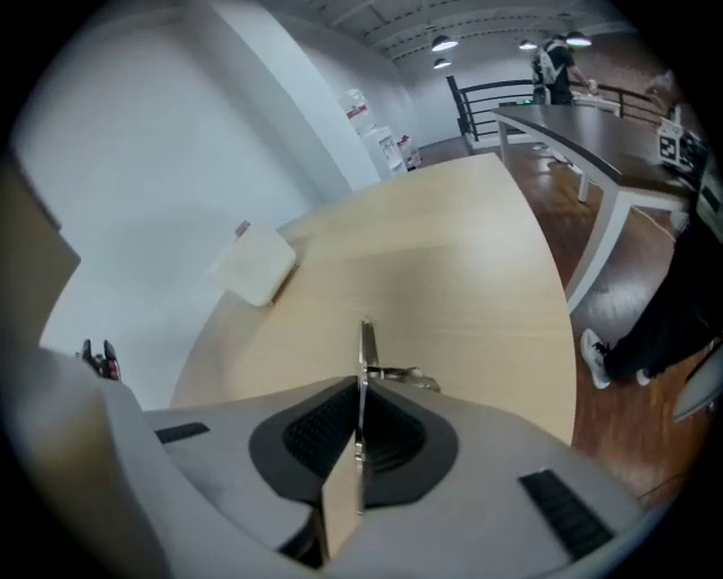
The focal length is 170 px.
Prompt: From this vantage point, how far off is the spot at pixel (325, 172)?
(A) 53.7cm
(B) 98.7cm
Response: B

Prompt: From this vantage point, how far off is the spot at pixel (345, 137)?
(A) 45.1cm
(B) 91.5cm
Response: B

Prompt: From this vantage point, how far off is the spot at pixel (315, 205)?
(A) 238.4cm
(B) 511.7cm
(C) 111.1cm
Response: C

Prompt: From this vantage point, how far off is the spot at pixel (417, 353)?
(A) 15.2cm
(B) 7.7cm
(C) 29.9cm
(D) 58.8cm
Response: A

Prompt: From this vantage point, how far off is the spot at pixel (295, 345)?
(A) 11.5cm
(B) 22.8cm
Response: B

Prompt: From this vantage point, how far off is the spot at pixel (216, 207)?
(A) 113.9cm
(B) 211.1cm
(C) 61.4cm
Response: C

